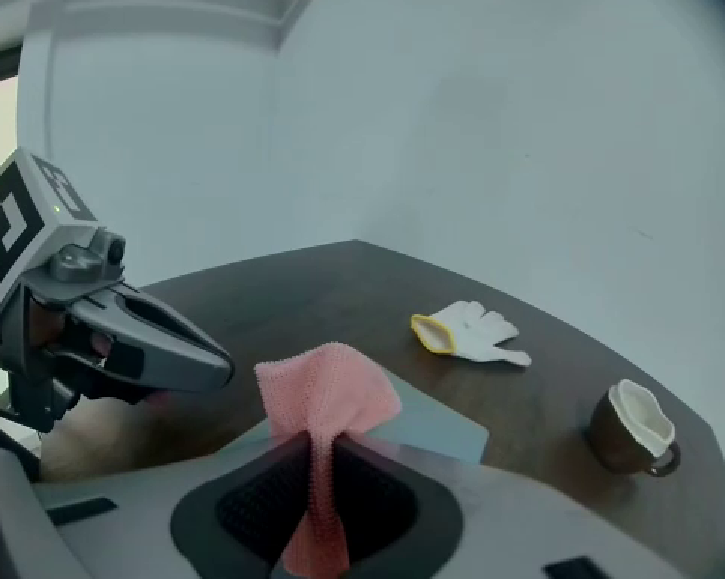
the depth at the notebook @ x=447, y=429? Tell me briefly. Around 17cm.
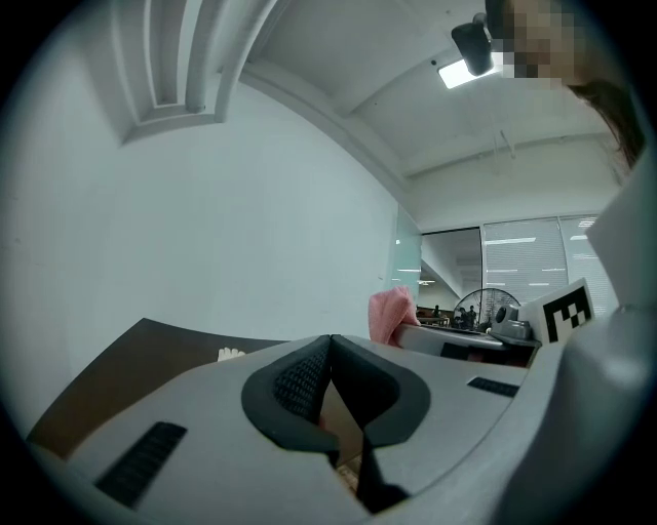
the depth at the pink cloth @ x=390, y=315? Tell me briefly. Around 14cm.
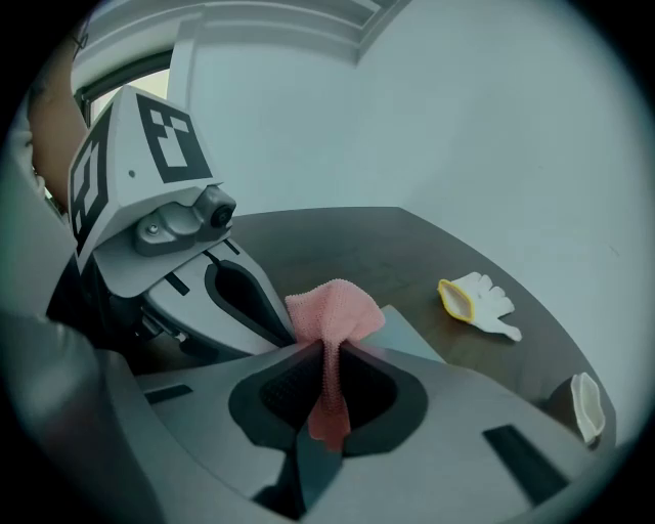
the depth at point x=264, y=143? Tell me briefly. Around 40cm.
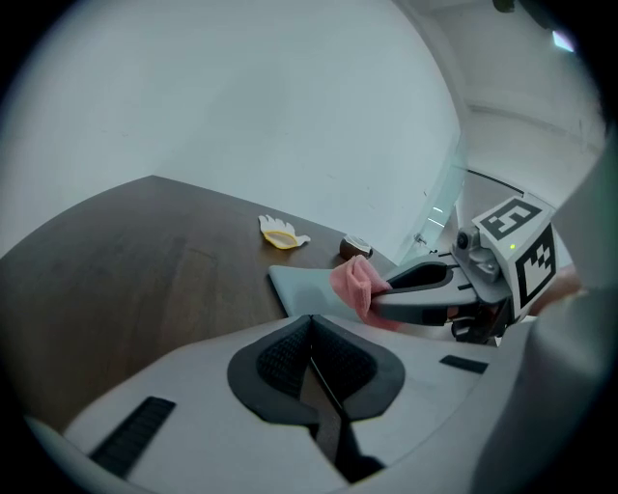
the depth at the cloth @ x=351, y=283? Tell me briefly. Around 14cm.
